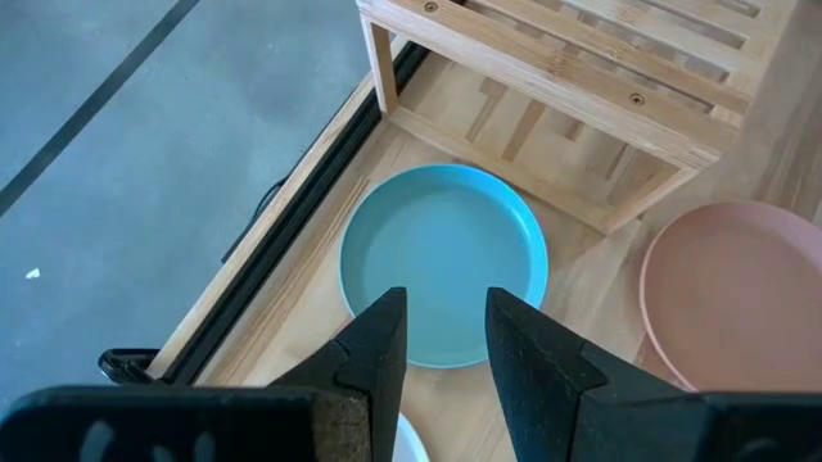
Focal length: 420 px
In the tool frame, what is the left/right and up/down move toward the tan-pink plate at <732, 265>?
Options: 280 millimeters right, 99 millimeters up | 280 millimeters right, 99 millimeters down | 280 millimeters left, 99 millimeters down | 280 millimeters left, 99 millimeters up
280 millimeters right, 99 millimeters down
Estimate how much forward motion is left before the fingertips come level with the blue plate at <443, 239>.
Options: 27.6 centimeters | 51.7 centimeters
27.6 centimeters
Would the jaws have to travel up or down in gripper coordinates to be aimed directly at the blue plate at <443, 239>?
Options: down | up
down
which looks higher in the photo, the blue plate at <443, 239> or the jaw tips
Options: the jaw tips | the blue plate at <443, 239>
the blue plate at <443, 239>
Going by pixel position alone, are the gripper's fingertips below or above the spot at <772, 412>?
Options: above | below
above
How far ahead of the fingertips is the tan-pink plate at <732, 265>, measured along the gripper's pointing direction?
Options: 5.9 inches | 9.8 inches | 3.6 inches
9.8 inches
